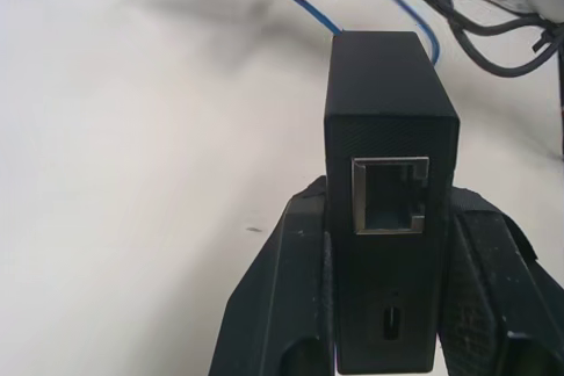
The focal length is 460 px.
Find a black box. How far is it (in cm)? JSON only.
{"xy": [389, 190], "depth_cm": 7.2}
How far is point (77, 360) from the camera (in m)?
0.149
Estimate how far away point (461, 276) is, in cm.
7.1
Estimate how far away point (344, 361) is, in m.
0.086
